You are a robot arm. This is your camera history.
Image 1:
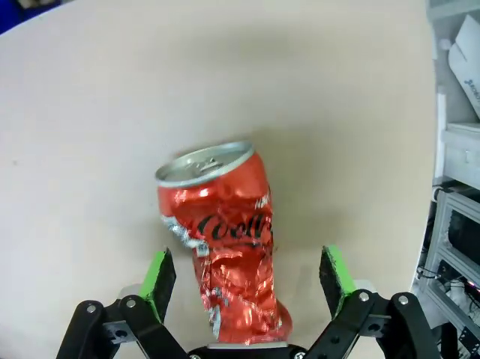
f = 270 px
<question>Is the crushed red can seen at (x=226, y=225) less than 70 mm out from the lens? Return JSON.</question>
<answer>{"result": false}</answer>
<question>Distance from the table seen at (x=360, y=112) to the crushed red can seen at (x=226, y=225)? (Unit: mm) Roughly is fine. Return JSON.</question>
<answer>{"result_mm": 106}</answer>
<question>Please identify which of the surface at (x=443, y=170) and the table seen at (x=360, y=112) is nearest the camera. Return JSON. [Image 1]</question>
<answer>{"result": "table seen at (x=360, y=112)"}</answer>
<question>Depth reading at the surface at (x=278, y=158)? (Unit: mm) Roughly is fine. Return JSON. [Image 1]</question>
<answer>{"result_mm": 154}</answer>
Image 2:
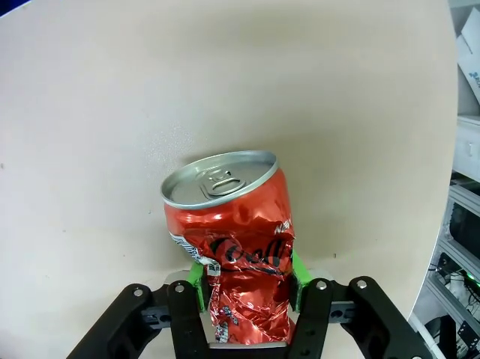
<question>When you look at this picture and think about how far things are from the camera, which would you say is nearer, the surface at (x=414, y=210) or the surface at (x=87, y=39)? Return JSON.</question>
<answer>{"result": "surface at (x=87, y=39)"}</answer>
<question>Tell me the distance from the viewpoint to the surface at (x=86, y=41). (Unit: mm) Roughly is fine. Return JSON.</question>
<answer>{"result_mm": 106}</answer>
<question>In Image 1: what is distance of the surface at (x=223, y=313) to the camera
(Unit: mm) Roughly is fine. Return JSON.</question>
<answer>{"result_mm": 135}</answer>
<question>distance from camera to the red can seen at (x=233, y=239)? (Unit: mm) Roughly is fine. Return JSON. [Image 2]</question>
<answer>{"result_mm": 109}</answer>
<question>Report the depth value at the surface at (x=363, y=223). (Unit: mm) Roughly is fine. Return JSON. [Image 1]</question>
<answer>{"result_mm": 172}</answer>
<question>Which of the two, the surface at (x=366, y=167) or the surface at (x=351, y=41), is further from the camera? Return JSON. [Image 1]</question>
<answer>{"result": "surface at (x=366, y=167)"}</answer>
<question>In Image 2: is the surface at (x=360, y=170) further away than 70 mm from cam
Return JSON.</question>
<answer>{"result": true}</answer>
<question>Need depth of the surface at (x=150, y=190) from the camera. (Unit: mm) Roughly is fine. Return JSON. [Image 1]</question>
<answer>{"result_mm": 154}</answer>
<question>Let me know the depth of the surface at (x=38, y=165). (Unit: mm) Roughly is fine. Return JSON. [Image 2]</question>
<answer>{"result_mm": 125}</answer>
